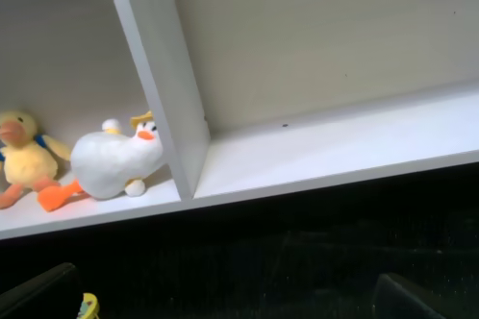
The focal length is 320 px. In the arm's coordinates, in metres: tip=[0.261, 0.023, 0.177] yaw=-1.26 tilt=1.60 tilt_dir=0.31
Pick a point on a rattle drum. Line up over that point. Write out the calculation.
Rattle drum: pixel (89, 312)
Going straight down, the gripper lands: below the picture
Error right in the picture: about -0.191 m
Error up in the picture: about 0.143 m
Picture right, in the arm's axes = (cos(yaw), sin(yaw)) = (cos(-1.26), sin(-1.26)) = (0.306, -0.952)
Picture up, in the arm's axes = (-sin(yaw), cos(yaw)) = (0.952, 0.306)
Move = error right * picture right + error up * picture up = -0.191 * (0.306, -0.952) + 0.143 * (0.952, 0.306) = (0.078, 0.226) m
Goal = tip + move = (0.261, 0.023) + (0.078, 0.226) = (0.339, 0.249) m
Length of the move = sqrt(0.078^2 + 0.226^2) = 0.239 m
Already lined up (within 0.02 m)? 0.239 >= 0.02, so no
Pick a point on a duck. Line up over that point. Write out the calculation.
Duck: pixel (16, 155)
Going straight down, the gripper lands: below the picture
Error right in the picture: about -0.307 m
Error up in the picture: about 0.304 m
Picture right, in the arm's axes = (cos(yaw), sin(yaw)) = (cos(-1.26), sin(-1.26)) = (0.306, -0.952)
Picture up, in the arm's axes = (-sin(yaw), cos(yaw)) = (0.952, 0.306)
Move = error right * picture right + error up * picture up = -0.307 * (0.306, -0.952) + 0.304 * (0.952, 0.306) = (0.195, 0.385) m
Goal = tip + move = (0.261, 0.023) + (0.195, 0.385) = (0.456, 0.408) m
Length of the move = sqrt(0.195^2 + 0.385^2) = 0.432 m
Already lined up (within 0.02 m)? 0.432 >= 0.02, so no
